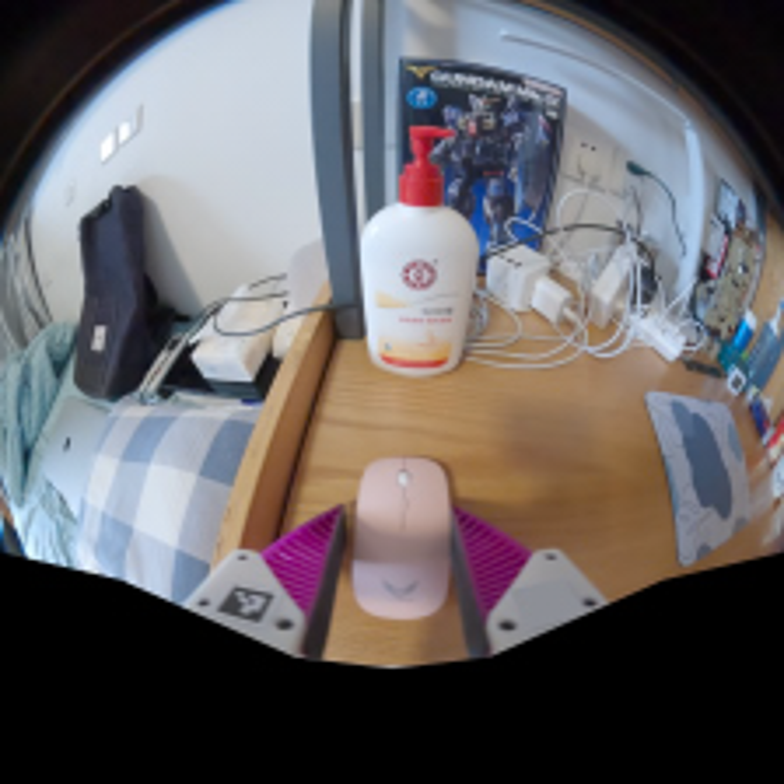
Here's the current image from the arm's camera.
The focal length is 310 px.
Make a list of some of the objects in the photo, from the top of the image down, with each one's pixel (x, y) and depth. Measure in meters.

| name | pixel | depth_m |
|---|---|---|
| white pump bottle | [418, 257] | 0.187 |
| white charger | [512, 274] | 0.317 |
| white charger | [551, 299] | 0.311 |
| white cable | [474, 348] | 0.307 |

